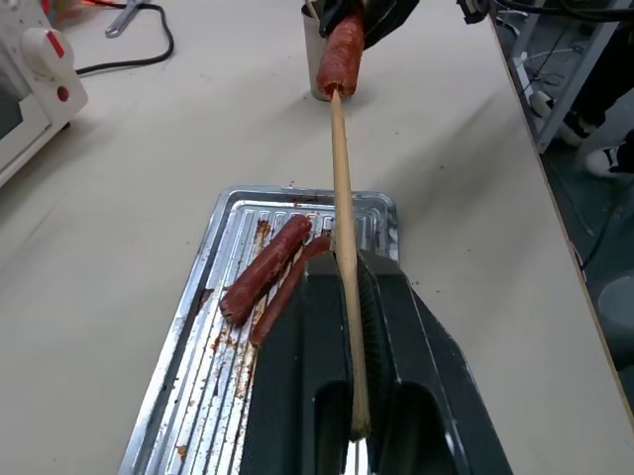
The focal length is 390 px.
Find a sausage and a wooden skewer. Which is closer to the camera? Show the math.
Sausage: at (243, 294), depth ≈ 23.6 cm
Wooden skewer: at (344, 213), depth ≈ 9.6 cm
Compare the depths: 9.6 < 23.6
Closer to the camera: wooden skewer
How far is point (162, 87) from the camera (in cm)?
44.0
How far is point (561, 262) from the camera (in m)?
0.268
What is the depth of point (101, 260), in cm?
27.5
